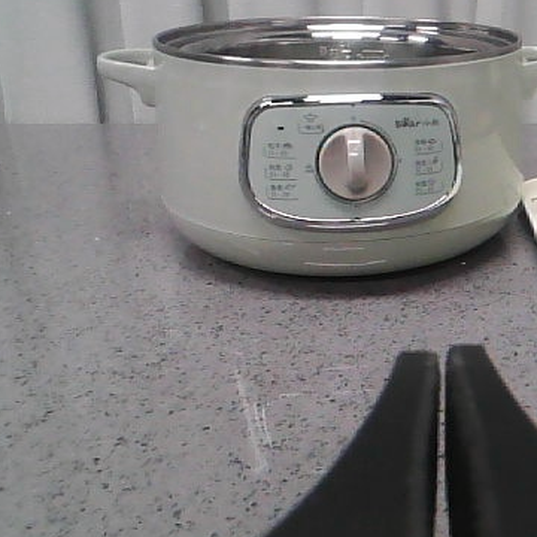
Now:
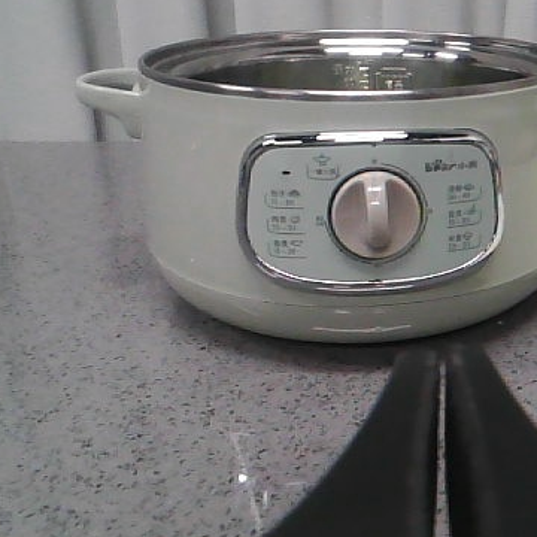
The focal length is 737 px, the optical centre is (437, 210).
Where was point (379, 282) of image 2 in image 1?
[359, 220]
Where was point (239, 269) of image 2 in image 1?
[241, 211]
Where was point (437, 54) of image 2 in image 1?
[410, 37]
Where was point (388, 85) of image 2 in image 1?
[366, 59]
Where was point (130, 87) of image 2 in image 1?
[144, 62]
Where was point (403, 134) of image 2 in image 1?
[378, 97]
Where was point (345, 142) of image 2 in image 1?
[329, 103]
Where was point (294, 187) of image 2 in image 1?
[287, 140]
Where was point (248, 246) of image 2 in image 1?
[249, 190]
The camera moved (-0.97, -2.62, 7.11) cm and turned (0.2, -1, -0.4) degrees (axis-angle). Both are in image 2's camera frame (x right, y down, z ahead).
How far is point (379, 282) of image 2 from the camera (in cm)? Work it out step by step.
In image 1: (359, 220)
Lens distortion: small
With the camera's turn undone = (359, 220) rotated by (-0.2, 1, 0.4) degrees = (372, 222)
Shift in y = 222 - 282 = -60 px
Pixels from centre = 222 - 210 = 12 px
Depth = (focal length × move down - pixels from centre × move ahead) / shift = (737 × (-2.62) - 12 × 7.11) / (-60) = (-1930.94 - 85.32) / (-60) = -2016.26 / (-60) = 33.6 cm
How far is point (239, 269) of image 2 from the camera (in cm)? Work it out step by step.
In image 1: (241, 211)
Lens distortion: small
With the camera's turn undone = (241, 211) rotated by (-0.2, 1, 0.4) degrees = (255, 212)
Shift in y = 212 - 269 = -57 px
Pixels from centre = 212 - 210 = 2 px
Depth = (focal length × move down - pixels from centre × move ahead) / shift = (737 × (-2.62) - 2 × 7.11) / (-57) = (-1930.94 - 14.22) / (-57) = -1945.16 / (-57) = 34.1 cm
